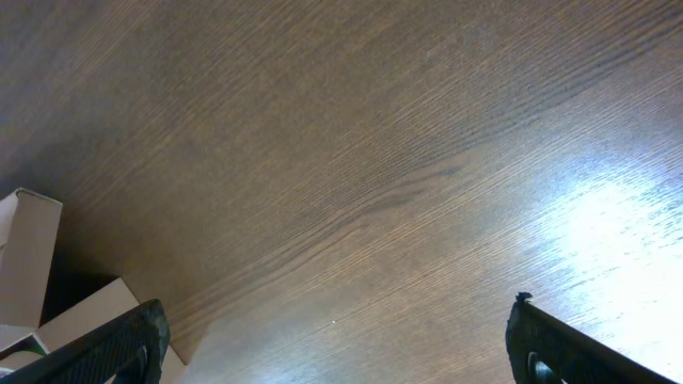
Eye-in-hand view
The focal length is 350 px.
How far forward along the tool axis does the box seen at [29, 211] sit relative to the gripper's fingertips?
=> 23.0 cm
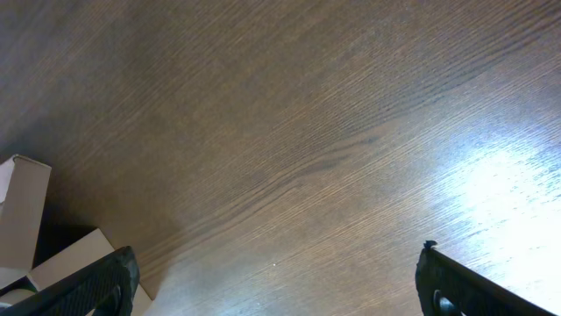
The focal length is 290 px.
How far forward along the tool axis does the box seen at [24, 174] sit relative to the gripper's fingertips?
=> 23.0 cm
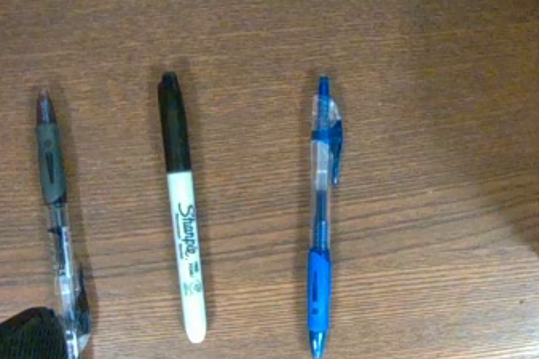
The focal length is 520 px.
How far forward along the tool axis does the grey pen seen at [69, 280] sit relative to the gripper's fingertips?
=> 13.4 cm
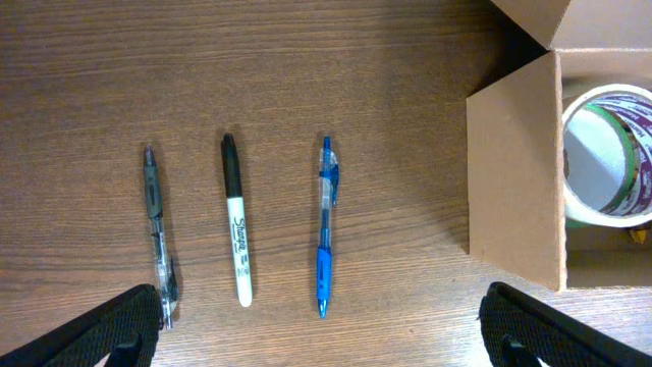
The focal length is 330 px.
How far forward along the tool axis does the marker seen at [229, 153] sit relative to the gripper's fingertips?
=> 17.3 cm
